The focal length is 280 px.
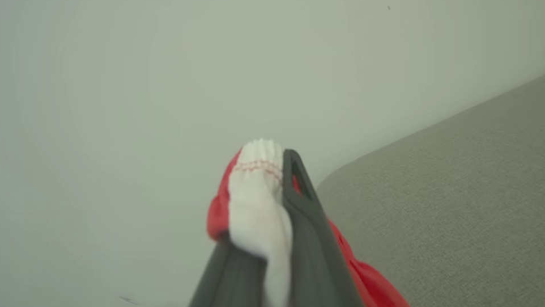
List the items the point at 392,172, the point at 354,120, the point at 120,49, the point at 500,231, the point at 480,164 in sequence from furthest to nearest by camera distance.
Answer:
1. the point at 354,120
2. the point at 120,49
3. the point at 392,172
4. the point at 480,164
5. the point at 500,231

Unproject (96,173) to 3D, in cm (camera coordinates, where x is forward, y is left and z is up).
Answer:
(60.1, 38.3, -4.3)

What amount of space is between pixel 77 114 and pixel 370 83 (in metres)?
0.59

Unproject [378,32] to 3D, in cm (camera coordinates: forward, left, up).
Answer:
(52.3, -19.6, 22.6)

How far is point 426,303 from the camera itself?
258mm

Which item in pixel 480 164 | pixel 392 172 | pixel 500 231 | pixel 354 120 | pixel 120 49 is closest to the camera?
pixel 500 231

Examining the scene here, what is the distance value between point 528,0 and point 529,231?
501 mm

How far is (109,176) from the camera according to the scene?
60.7 centimetres

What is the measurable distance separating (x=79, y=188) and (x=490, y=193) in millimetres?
734

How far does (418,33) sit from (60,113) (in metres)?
0.71

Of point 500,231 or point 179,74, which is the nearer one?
point 500,231

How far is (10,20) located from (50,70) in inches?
3.90

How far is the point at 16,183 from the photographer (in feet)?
1.96

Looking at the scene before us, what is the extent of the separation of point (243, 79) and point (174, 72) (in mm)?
131

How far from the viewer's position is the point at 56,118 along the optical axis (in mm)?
546

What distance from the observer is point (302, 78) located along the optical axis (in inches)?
21.65

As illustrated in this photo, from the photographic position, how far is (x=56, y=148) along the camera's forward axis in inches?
22.53

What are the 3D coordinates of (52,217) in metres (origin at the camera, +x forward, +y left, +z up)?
(0.640, 0.515, -0.150)

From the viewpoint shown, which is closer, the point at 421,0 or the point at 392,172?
the point at 392,172

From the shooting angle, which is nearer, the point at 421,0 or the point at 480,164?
the point at 480,164

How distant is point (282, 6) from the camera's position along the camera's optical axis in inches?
19.50

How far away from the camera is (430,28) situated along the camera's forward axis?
526 millimetres

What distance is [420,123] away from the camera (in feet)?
1.98
